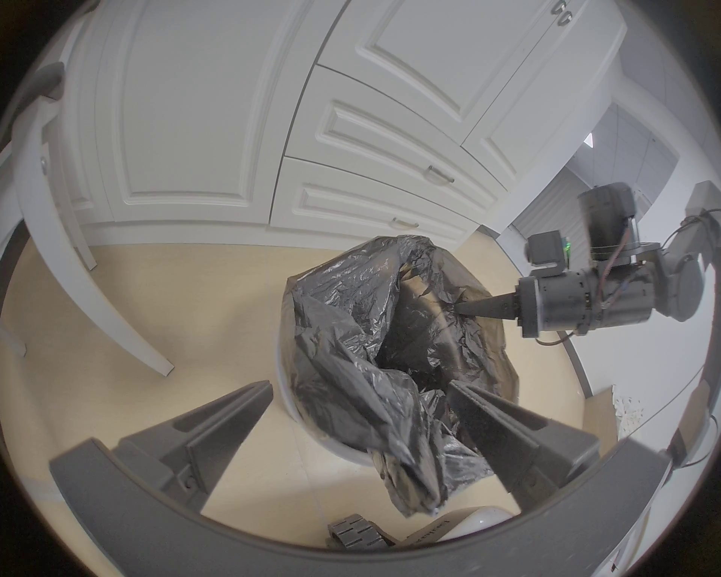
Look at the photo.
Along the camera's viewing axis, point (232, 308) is 38 centimeters out.
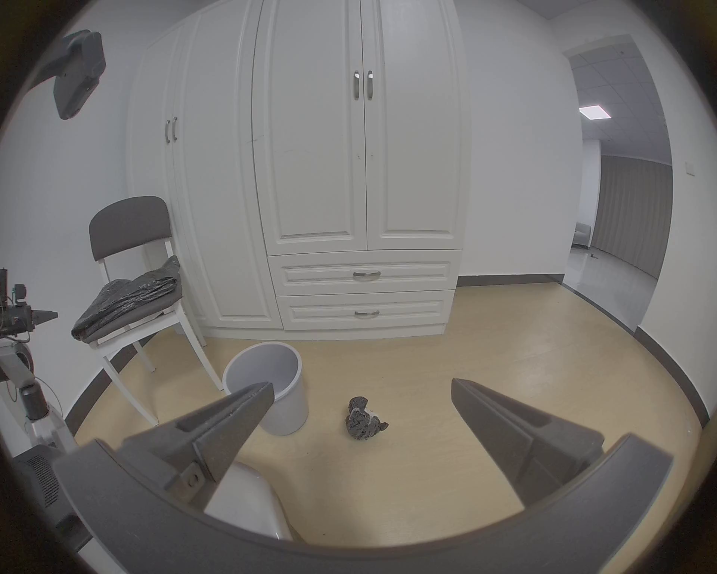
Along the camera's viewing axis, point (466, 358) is 78 centimeters out.
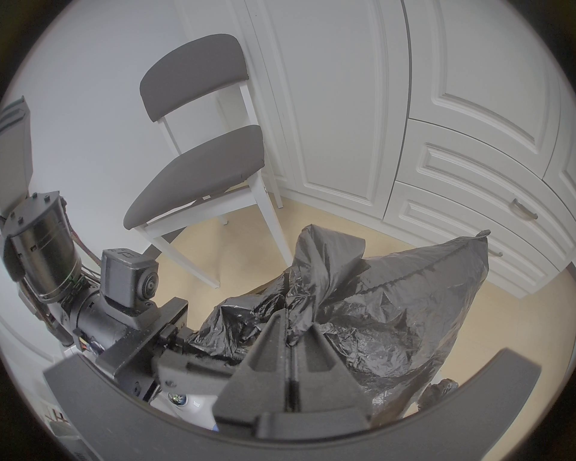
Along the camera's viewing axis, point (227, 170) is 25 centimeters out.
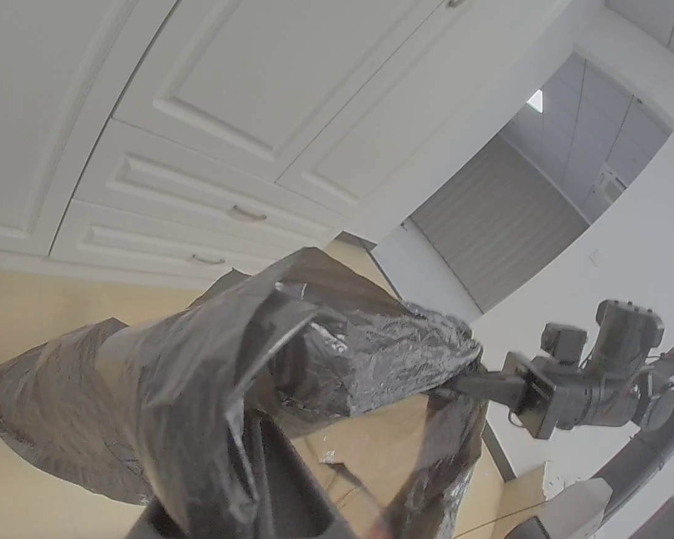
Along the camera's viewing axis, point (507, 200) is 585 centimeters out.
